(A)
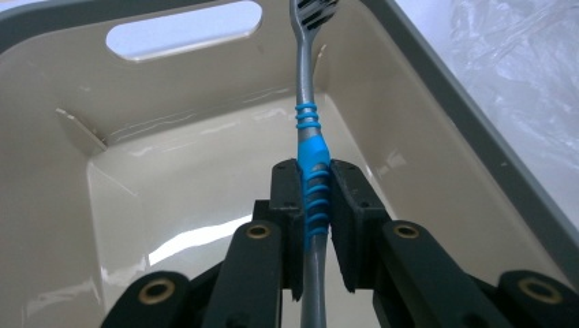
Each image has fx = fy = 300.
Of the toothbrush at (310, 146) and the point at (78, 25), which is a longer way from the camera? the point at (78, 25)
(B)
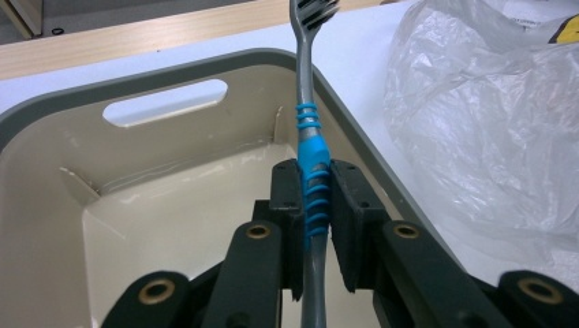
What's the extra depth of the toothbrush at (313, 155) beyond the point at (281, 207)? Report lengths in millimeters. 23 millimeters
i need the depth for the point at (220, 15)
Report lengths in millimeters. 406 millimeters
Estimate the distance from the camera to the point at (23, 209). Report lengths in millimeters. 165 millimeters
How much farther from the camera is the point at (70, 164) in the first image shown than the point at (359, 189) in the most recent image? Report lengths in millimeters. 97 millimeters
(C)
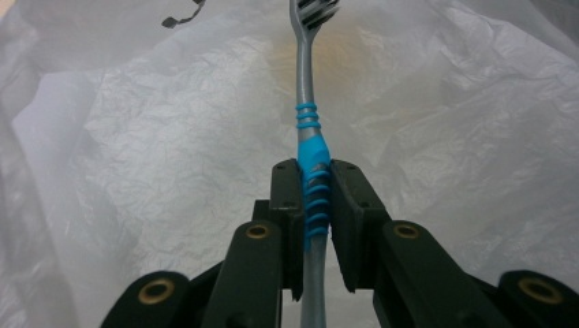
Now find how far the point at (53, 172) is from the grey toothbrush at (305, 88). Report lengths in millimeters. 198 millimeters
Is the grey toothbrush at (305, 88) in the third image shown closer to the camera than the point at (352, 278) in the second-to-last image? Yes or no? no
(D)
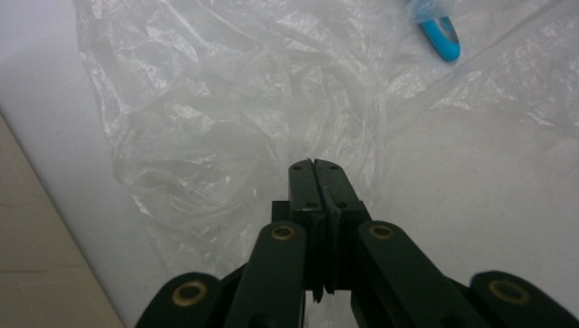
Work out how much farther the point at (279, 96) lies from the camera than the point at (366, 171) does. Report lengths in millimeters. 22 millimeters
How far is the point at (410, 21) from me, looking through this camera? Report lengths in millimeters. 157 millimeters
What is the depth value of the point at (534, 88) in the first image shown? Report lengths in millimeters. 242 millimeters
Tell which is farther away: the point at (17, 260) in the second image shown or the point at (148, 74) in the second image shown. the point at (148, 74) in the second image shown
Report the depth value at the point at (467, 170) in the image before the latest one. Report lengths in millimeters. 195 millimeters
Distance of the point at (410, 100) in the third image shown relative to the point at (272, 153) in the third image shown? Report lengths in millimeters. 111 millimeters
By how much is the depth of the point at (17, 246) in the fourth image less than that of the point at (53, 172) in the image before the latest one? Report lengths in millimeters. 106 millimeters
